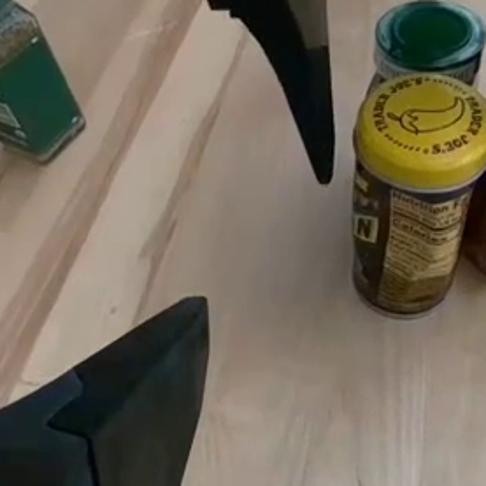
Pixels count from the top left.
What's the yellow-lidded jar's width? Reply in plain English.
It's about 4.2 centimeters across.
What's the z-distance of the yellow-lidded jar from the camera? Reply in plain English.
It's roughly 19.3 centimeters from the lens.
